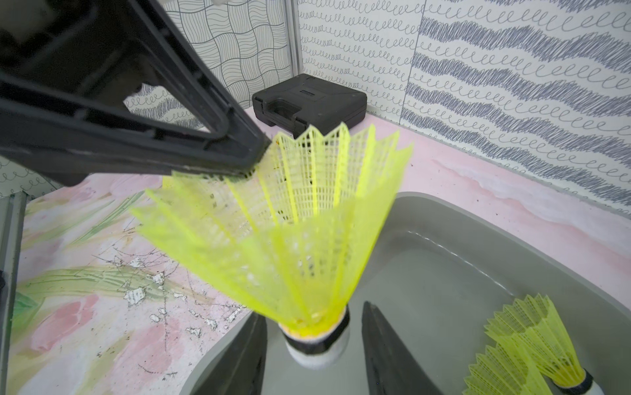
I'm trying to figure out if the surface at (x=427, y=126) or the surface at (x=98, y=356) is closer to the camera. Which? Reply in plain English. Looks like the surface at (x=98, y=356).
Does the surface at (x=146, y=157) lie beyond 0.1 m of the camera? nope
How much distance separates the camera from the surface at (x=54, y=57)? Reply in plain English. Looks like 0.065 m.
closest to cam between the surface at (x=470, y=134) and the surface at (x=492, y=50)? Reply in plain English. Looks like the surface at (x=492, y=50).
